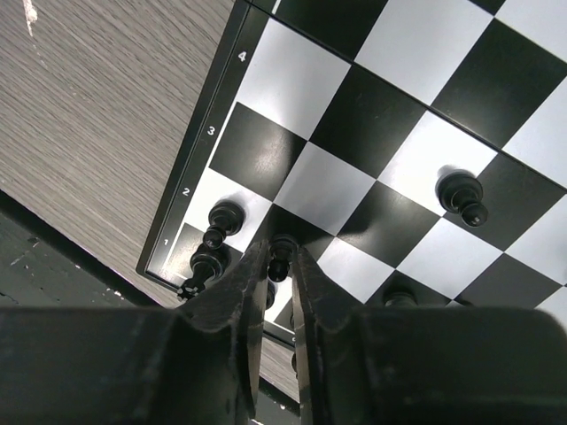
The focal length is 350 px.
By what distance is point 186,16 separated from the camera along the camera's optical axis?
0.136 metres

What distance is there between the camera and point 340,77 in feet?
0.403

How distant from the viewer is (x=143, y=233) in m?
0.190

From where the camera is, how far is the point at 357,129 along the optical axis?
0.427 ft

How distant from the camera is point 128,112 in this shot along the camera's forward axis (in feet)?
0.522

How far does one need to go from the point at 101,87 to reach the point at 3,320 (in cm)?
15.0

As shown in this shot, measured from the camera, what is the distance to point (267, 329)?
0.611 feet

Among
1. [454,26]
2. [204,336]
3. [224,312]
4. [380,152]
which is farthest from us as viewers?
[380,152]

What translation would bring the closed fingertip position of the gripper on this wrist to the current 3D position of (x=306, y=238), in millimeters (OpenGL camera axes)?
(13, 6, -6)

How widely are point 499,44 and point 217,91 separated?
3.85 inches

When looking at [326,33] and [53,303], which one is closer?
[326,33]

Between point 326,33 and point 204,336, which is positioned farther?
point 326,33

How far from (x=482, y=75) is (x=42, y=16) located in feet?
0.574

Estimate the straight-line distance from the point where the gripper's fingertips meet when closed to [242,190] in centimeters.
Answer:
3.1

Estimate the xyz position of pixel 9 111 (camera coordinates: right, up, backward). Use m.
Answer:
(-0.135, 0.050, -0.168)

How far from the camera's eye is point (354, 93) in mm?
125

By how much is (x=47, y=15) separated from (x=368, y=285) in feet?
0.600

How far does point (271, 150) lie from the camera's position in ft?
0.458

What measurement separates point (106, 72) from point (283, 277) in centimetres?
11.9

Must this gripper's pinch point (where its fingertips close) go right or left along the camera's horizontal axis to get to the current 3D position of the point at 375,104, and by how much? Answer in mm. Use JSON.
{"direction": "right", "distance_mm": 35}

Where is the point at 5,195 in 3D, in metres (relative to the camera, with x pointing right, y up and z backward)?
(-0.161, 0.010, -0.198)

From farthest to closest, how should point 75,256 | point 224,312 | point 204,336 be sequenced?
point 75,256
point 224,312
point 204,336

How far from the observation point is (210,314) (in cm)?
7.5

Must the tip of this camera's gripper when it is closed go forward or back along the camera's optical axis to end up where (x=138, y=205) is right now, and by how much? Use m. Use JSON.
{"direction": "forward", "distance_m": 0.033}

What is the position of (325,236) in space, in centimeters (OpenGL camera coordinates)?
(1.8, -1.1, -15.4)

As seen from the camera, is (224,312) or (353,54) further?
(353,54)

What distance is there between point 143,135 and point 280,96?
0.242 ft
